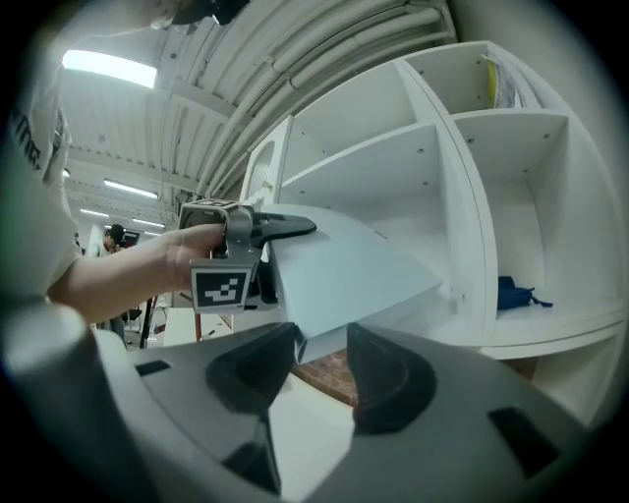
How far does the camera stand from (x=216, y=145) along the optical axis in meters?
1.176

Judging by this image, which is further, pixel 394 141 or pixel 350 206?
pixel 350 206

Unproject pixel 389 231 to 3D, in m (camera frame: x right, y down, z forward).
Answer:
(0.216, -0.058, 0.418)

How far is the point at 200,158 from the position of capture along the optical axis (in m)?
1.794

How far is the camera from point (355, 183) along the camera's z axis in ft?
1.181

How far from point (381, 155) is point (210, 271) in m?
0.333

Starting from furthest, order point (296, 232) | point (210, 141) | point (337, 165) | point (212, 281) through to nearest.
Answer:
point (210, 141) > point (337, 165) > point (296, 232) > point (212, 281)

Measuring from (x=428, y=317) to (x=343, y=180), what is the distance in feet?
1.448

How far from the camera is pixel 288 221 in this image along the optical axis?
0.655 ft

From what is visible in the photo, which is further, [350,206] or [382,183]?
[350,206]

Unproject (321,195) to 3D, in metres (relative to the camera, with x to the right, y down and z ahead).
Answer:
(0.013, -0.168, 0.439)

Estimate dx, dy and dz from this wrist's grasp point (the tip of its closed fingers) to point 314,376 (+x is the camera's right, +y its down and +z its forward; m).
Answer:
(-0.010, 0.557, 0.484)

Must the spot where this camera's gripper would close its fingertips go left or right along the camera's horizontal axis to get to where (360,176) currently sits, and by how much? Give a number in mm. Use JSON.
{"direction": "right", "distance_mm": 110}

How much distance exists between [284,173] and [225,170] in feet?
5.993

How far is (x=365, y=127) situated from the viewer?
1.510 feet

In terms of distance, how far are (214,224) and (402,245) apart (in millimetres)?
432

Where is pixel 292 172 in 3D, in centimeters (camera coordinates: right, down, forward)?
(-7.9, -24.6, 43.1)

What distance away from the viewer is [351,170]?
312mm

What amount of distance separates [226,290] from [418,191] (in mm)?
476

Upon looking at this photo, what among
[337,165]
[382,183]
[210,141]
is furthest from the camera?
[210,141]

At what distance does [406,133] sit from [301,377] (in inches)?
39.51

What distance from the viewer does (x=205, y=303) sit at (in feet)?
0.365

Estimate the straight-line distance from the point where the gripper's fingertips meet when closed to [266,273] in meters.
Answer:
0.101

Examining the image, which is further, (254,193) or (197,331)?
(197,331)

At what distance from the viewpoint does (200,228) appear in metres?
0.129

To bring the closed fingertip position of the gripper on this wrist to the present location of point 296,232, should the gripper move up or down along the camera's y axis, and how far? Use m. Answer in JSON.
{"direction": "up", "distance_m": 0.079}

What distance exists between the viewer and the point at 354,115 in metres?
0.414
